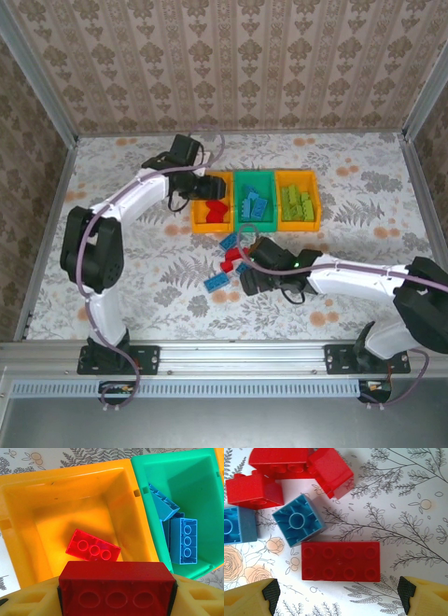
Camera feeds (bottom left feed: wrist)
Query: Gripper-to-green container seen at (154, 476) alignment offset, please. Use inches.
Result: The offset is 2.1 inches right and 2.3 inches up.
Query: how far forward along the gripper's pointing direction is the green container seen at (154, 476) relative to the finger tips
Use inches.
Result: 5.2 inches forward.
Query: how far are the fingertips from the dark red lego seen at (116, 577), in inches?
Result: Close to 0.9 inches.
